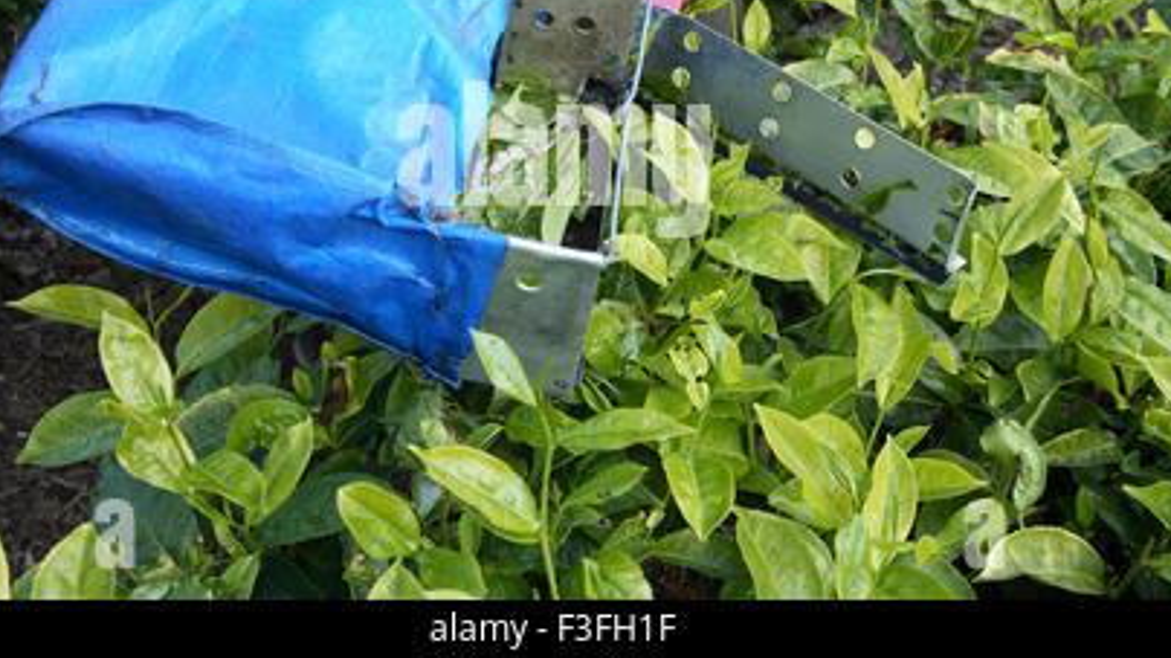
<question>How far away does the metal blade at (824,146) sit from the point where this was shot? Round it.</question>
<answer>around 1.4 m</answer>
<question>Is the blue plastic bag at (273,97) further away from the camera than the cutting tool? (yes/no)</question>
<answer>no</answer>
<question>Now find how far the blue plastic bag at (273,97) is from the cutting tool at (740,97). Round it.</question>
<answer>around 0.4 m</answer>
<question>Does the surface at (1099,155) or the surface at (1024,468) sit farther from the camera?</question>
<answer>the surface at (1099,155)</answer>
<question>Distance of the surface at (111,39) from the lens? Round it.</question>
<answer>around 1.2 m</answer>
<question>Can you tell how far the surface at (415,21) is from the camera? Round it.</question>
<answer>around 1.3 m</answer>
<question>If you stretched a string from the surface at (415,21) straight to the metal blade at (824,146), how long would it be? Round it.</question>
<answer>around 0.4 m</answer>
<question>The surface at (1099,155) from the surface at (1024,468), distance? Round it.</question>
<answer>around 0.3 m</answer>
